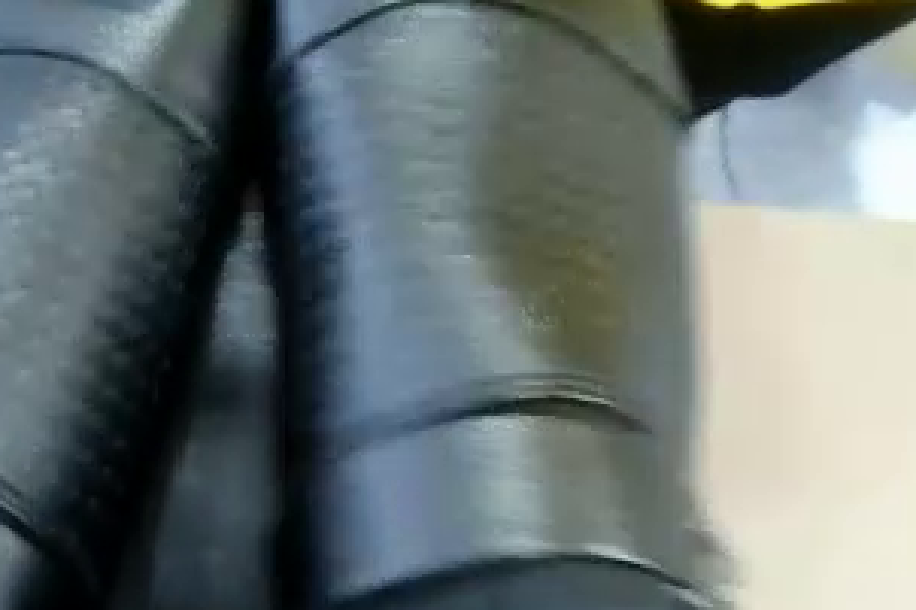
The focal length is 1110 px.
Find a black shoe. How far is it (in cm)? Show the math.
Location: (477, 207)
Edge pixels: (290, 434), (690, 415)
Apparent span = sqrt((690 - 290)^2 + (434 - 415)^2) = 400 px
Real span ≈ 6.3 cm
Depth = focal length * real span / apparent span = 1110 * 6.3 / 400 = 17.5 cm
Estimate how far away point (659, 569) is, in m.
0.15
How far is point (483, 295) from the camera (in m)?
0.17
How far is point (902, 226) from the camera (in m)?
0.35
